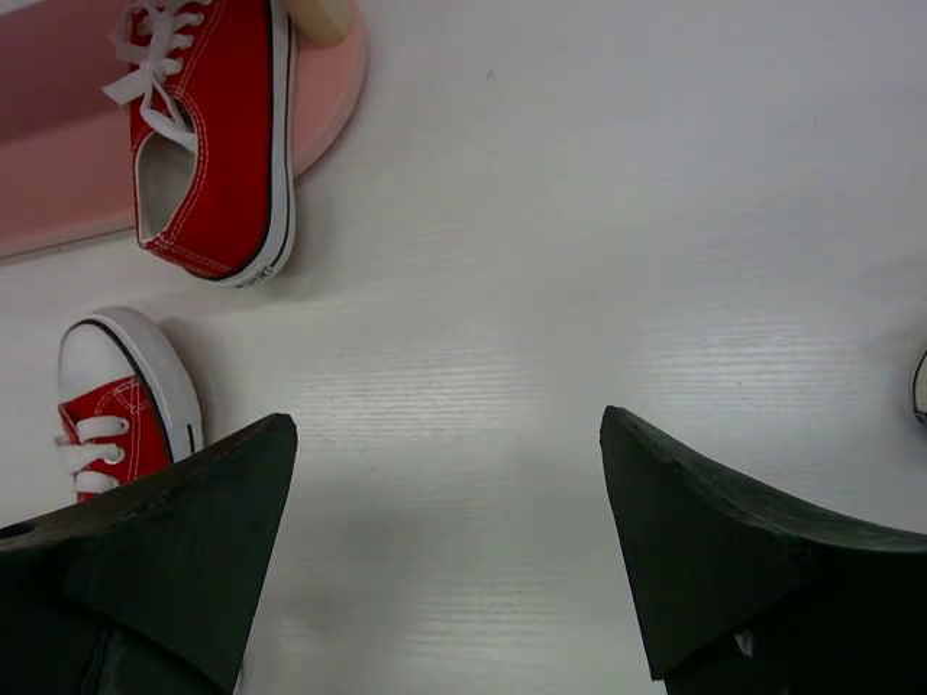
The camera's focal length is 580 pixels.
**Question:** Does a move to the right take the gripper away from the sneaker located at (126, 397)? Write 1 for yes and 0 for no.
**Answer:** 1

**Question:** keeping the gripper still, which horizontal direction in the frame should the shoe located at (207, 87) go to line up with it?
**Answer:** right

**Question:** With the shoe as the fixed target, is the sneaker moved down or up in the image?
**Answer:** up

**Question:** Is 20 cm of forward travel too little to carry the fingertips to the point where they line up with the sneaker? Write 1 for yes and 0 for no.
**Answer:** 0

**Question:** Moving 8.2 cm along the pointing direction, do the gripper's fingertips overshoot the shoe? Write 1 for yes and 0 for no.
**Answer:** 0

